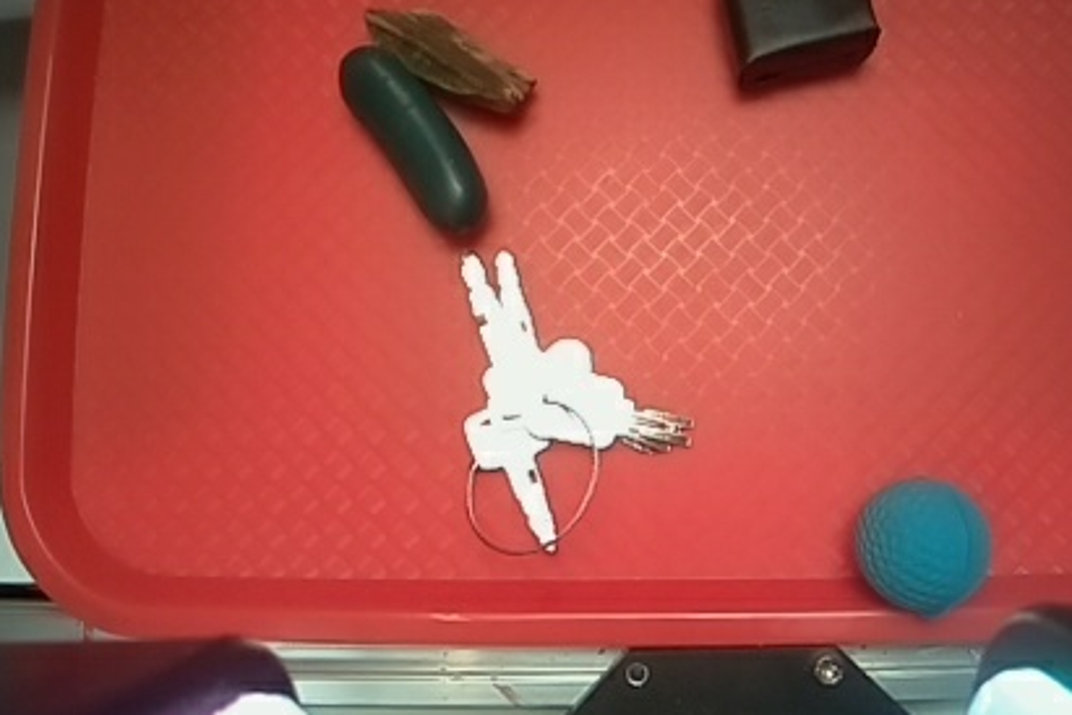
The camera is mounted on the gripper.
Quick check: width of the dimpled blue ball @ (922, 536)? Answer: approximately 4.1 cm
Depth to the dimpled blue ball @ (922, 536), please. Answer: approximately 26.5 cm
